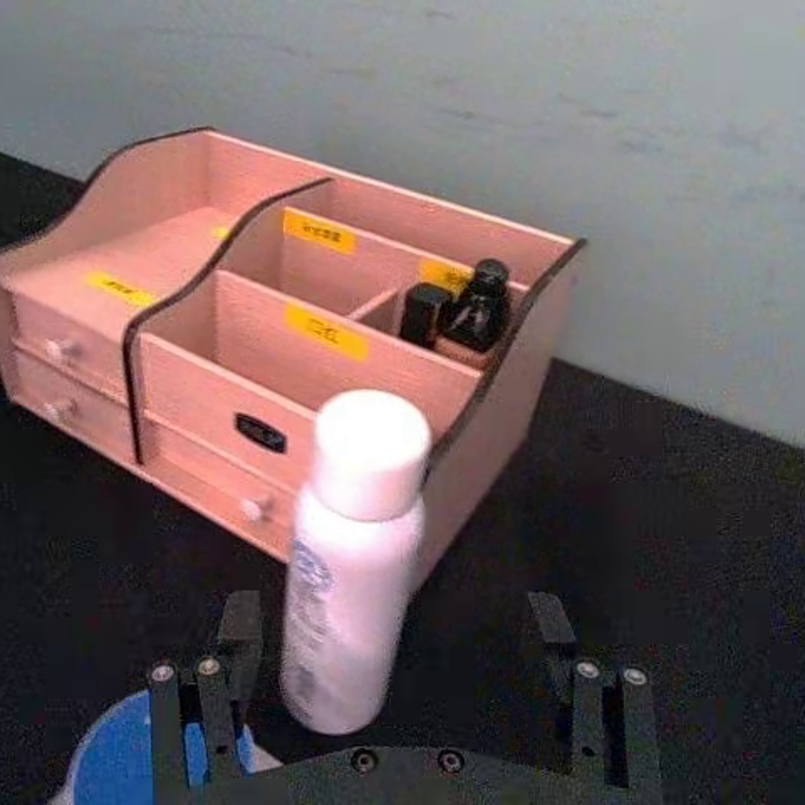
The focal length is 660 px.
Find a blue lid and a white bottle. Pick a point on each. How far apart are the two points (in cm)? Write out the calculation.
Blue lid: pixel (126, 765), depth: about 20.3 cm
White bottle: pixel (353, 569), depth: about 20.5 cm
Offset across the image: about 9.3 cm
Depth offset = 20.5 - 20.3 = 0.2 cm
Distance = sqrt(offset across the image^2 + depth offset^2) = sqrt(9.3^2 + 0.2^2) = 9.3 cm
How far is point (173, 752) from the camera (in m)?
0.118
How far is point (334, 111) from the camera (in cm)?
54.0
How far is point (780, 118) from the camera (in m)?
0.391
